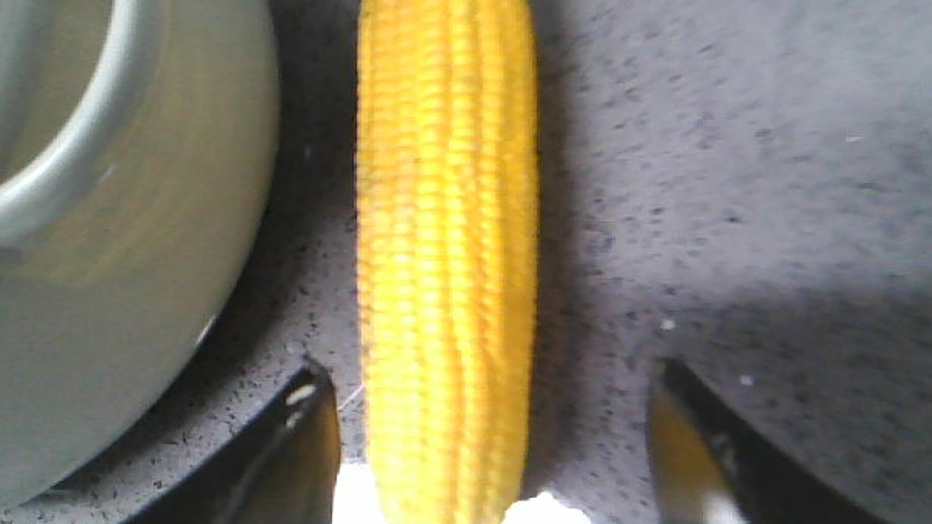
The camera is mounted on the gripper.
1. Is the corn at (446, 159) leftwards compared to the claw?
Yes
2. What's the z-distance of the corn from the camera? (Unit: inches)
7.4 inches
3. For the gripper to line up with the corn, what vertical move in the gripper's frame is needed? (Unit: inches)
Up 0.7 inches
